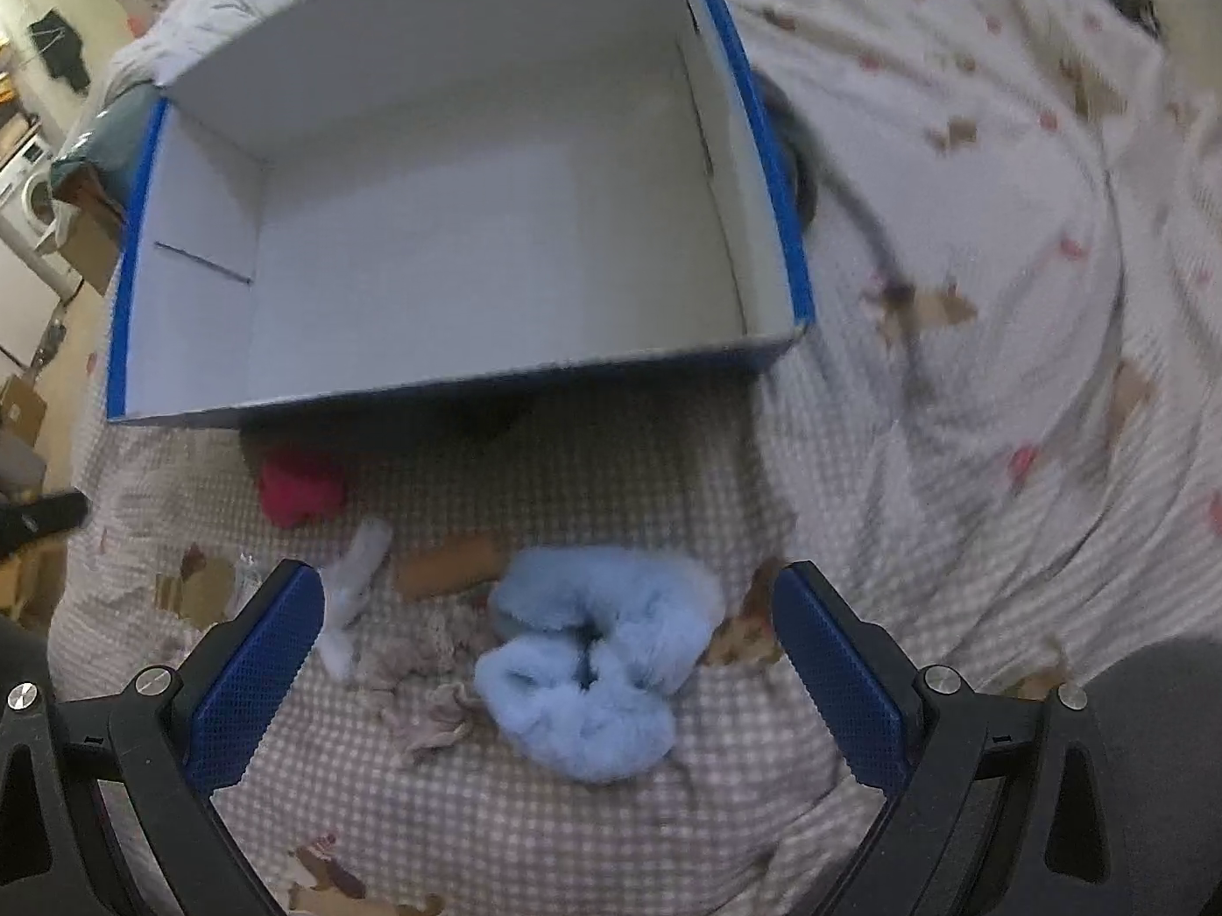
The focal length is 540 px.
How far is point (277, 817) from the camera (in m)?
0.171
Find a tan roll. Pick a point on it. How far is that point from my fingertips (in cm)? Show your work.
Where the fingertips would meet: pixel (555, 561), depth ≈ 12.9 cm
Tan roll: pixel (451, 563), depth ≈ 24.0 cm
Ahead = object depth - fingertip depth = 24.0 - 12.9 = 11.1 cm
Right of the fingertips ≈ -4.7 cm
Down from the fingertips ≈ 3.3 cm
Total distance = √(ahead² + right² + down²) = √(11.1² + (-4.7)² + 3.3²) = 12.5 cm
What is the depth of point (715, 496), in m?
0.233
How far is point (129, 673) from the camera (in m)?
0.241
